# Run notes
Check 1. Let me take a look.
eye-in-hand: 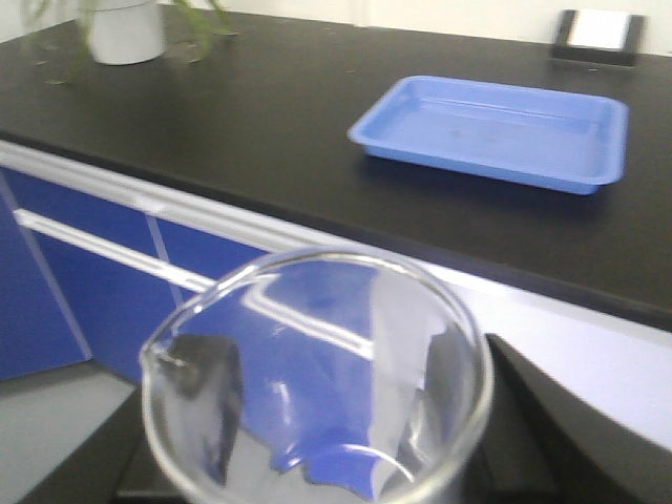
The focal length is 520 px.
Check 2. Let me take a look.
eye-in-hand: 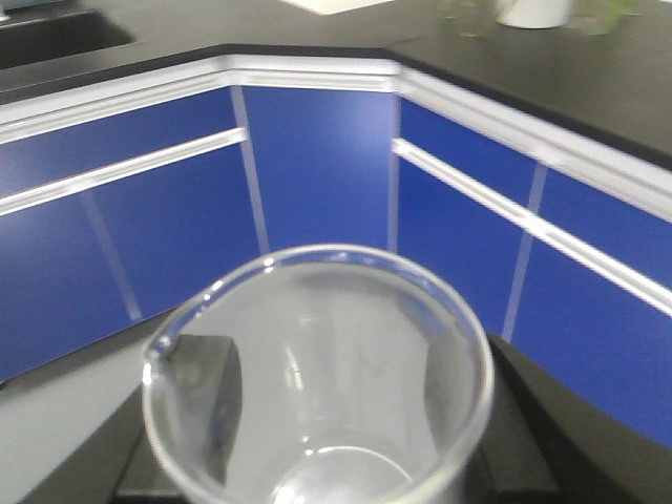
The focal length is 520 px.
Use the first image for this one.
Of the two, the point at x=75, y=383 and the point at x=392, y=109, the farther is the point at x=75, y=383.
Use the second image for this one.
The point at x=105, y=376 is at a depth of 1372 mm.
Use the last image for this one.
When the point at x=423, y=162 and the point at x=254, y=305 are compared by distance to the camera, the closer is the point at x=254, y=305.
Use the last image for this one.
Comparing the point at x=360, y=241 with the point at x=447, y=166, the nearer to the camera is the point at x=447, y=166.
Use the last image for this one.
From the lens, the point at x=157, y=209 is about 1262 mm away.
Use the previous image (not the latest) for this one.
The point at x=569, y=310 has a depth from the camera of 500 mm.
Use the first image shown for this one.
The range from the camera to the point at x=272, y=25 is 1249 mm.
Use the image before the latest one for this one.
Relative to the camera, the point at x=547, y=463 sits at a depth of 84 mm.
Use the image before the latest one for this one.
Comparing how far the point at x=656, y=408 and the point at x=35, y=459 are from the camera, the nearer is the point at x=656, y=408.
